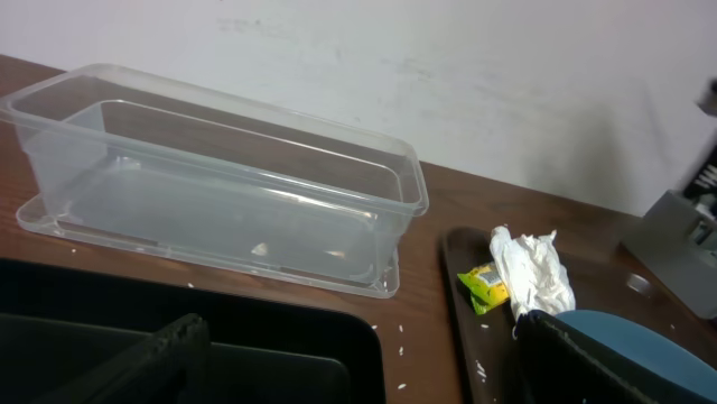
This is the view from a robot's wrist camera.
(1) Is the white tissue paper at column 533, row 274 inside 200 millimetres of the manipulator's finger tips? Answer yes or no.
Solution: No
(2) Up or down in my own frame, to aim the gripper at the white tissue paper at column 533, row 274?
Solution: Down
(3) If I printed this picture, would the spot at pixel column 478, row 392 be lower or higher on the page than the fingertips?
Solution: Lower
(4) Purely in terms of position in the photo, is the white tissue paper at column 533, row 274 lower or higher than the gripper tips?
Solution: Higher
